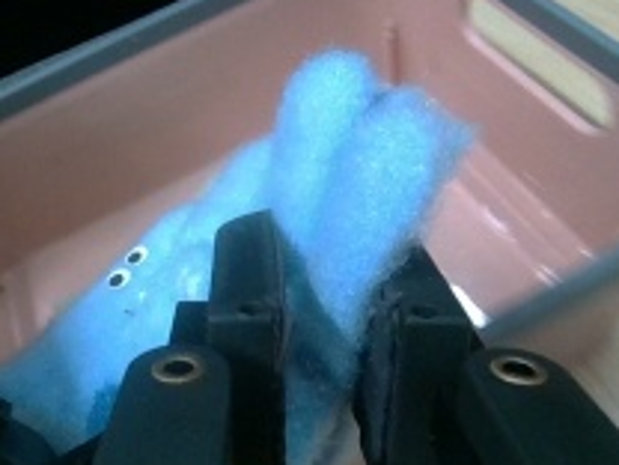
**Work out how far pixel <171, 359> is from the camera's viewpoint. Roughly is fine. Tell me briefly.**
The camera is 7 centimeters from pixel <171, 359>.

**Say the depth of pixel <552, 383>. Roughly is fine. Tell me briefly.**
Roughly 7 centimeters.

**What's farther from the viewpoint: pixel <126, 242> or pixel <415, 347>? Tell me briefly.**
It's pixel <126, 242>.

**does the camera sit more than 20 centimeters from pixel <248, 233>**
No

